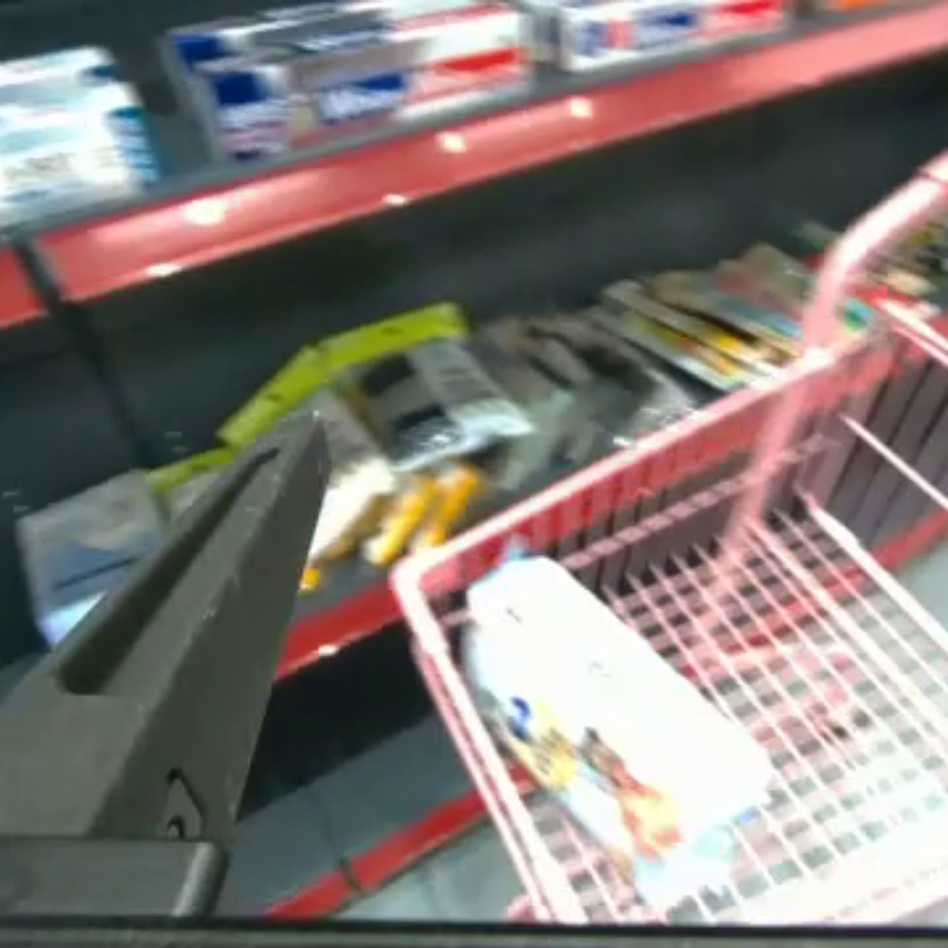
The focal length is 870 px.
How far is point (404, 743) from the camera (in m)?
1.138
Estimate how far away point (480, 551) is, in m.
0.606
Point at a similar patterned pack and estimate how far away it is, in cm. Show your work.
Location: (606, 712)
Endpoints: (485, 580), (717, 838)
Span in pixels = √((717 - 485)² + (838 - 580)²) = 347 px
Physical span ≈ 21.7 cm
Depth = focal length × physical span / span in pixels = 870 × 21.7 / 347 = 54.4 cm
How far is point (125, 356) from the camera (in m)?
0.866
